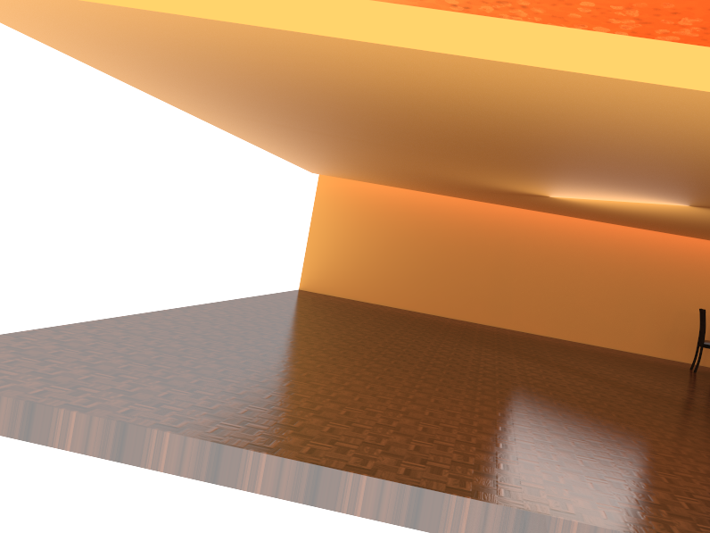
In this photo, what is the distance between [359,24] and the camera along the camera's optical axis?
10.4 ft

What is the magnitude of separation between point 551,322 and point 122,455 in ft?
28.6

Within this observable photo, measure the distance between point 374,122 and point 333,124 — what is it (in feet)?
1.82

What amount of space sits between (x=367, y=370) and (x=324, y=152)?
9.81ft

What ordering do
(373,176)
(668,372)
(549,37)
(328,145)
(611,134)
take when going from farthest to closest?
(373,176), (668,372), (328,145), (611,134), (549,37)

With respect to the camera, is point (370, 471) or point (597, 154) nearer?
point (370, 471)

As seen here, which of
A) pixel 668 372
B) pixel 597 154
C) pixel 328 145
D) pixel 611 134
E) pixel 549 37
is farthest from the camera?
pixel 668 372

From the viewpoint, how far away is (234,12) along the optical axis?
327cm

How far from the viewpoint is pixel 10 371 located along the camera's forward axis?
3.90 m

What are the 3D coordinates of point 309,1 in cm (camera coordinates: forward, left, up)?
(321, 18, 108)

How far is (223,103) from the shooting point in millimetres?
5742

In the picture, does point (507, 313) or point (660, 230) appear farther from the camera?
point (507, 313)

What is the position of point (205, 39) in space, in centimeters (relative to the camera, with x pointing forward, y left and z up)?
(370, 69, 105)

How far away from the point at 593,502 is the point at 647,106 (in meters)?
1.72

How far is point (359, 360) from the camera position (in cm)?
611

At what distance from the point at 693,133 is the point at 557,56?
3.68 feet

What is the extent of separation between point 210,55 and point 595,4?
678 centimetres

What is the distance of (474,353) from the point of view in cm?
784

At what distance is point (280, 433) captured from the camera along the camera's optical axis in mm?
3608

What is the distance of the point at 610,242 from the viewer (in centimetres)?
1108

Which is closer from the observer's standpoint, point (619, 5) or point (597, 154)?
point (597, 154)

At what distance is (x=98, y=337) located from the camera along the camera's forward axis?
5.19 meters

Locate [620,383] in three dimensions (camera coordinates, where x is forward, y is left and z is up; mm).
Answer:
(7443, -2525, -1112)
